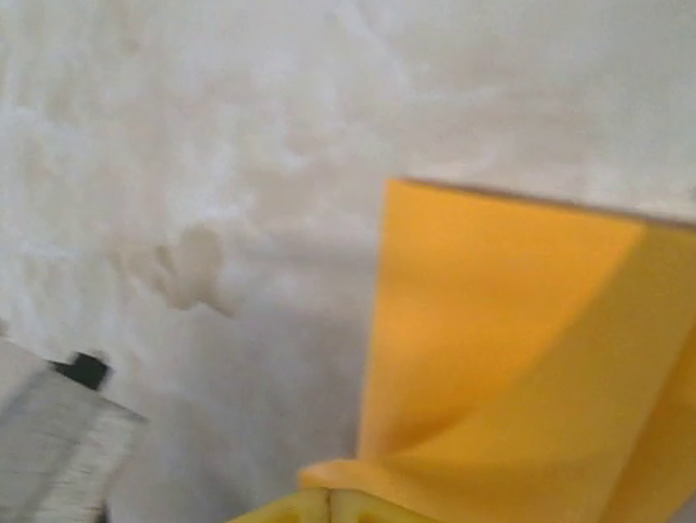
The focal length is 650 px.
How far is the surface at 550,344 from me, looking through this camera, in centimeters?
Its depth is about 11.2 centimeters.
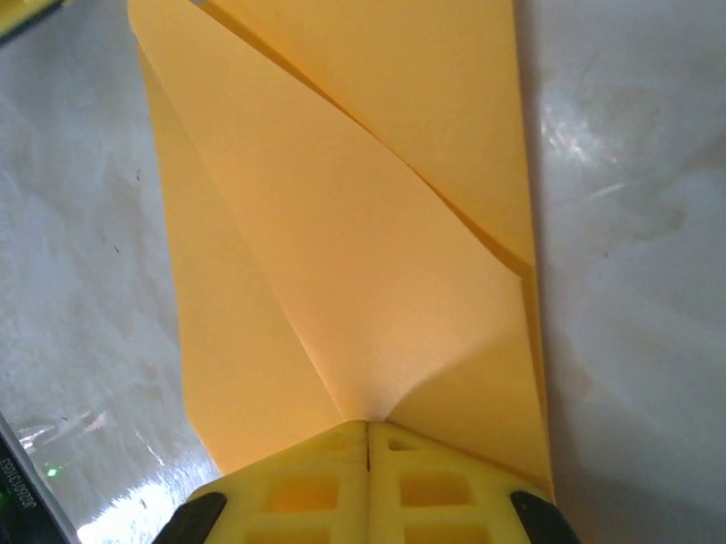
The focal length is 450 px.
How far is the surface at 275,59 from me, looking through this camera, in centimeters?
Its depth is about 8.3 centimeters.
